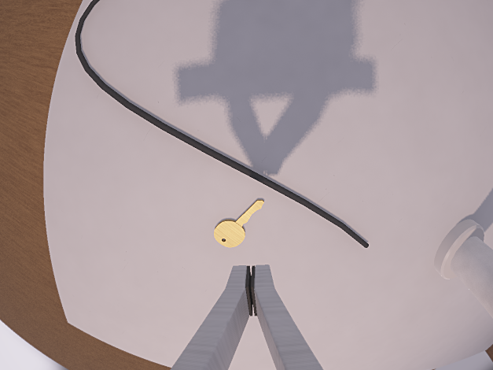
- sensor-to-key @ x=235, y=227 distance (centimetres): 20.3
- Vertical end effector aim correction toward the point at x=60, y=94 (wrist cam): up
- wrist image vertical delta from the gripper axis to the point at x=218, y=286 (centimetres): down by 9.1
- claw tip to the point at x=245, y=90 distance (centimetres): 13.2
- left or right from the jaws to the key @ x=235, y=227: left
